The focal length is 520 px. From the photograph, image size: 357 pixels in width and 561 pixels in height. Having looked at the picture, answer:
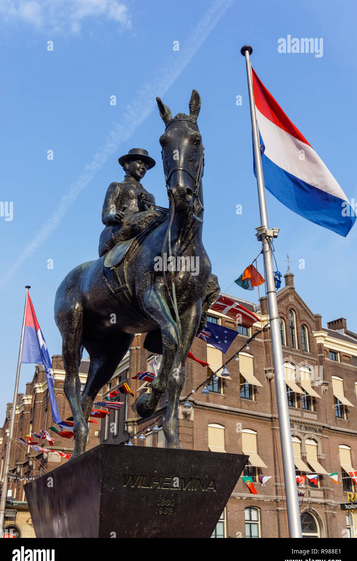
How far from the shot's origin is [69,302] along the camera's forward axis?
516 cm

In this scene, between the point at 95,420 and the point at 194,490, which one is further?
the point at 95,420

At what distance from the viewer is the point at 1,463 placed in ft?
197

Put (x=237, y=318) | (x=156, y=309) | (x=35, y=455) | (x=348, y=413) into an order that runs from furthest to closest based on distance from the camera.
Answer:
(x=35, y=455), (x=348, y=413), (x=237, y=318), (x=156, y=309)

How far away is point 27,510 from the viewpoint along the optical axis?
34273 millimetres

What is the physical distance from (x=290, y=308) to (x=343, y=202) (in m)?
31.3

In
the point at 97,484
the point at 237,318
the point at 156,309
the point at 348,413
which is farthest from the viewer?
the point at 348,413

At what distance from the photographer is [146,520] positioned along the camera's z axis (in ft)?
11.8

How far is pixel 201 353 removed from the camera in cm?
3416

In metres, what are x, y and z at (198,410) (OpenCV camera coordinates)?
(1.24, 8.02, 32.26)

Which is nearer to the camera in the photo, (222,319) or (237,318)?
(237,318)

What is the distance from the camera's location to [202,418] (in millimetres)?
32198

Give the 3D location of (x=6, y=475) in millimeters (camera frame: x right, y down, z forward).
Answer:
(-7893, 8930, 23915)

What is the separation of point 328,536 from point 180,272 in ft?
115

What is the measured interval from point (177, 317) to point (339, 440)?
37.8 metres

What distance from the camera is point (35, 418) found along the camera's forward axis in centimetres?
5043

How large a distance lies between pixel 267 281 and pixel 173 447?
6.95m

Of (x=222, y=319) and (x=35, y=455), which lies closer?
(x=222, y=319)

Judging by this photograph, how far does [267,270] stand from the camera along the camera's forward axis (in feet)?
35.2

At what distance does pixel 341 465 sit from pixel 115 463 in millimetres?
37996

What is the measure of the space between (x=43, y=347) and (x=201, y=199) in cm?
1832

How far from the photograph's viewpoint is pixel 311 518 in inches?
1348

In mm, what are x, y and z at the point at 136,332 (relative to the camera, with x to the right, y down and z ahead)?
(-416, 506, 5140)
